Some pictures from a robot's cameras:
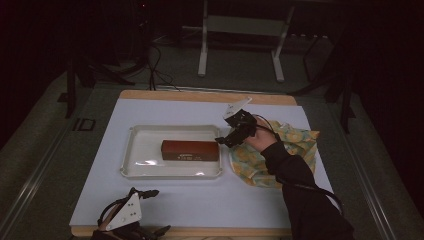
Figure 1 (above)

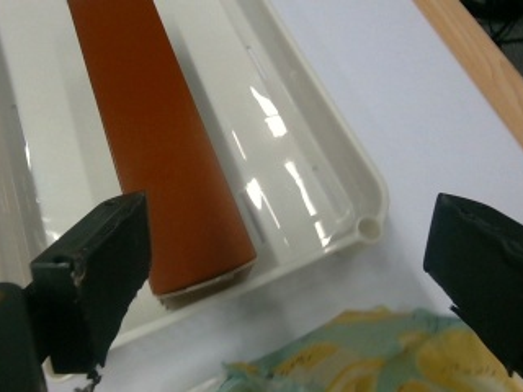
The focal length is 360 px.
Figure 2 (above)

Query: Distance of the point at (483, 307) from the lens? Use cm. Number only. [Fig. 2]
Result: 7.6
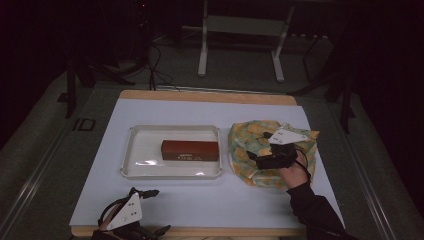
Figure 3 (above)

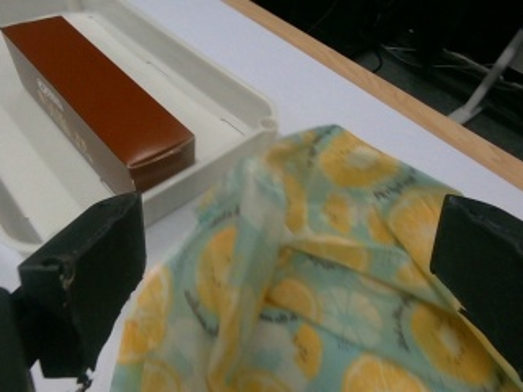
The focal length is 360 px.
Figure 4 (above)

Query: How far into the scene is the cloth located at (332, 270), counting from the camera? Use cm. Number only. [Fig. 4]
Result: 23.2
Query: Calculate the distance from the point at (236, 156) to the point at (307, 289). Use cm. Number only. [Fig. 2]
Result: 9.9
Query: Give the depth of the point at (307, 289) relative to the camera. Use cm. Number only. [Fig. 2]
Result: 21.5
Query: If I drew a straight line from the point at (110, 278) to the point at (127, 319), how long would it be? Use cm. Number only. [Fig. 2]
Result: 13.6
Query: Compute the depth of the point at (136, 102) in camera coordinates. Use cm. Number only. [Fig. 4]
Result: 23.4
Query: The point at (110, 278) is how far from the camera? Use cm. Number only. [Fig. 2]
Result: 7.3
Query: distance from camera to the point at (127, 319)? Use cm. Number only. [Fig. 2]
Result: 19.1
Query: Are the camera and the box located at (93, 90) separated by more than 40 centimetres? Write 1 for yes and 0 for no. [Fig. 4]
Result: 0
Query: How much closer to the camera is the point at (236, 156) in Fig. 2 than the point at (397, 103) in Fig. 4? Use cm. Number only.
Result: 19.2
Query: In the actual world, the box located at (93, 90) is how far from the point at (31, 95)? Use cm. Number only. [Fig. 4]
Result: 10.5
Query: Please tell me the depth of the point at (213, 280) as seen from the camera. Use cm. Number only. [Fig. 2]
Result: 15.4
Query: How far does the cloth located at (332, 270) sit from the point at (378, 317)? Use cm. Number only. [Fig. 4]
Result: 3.9
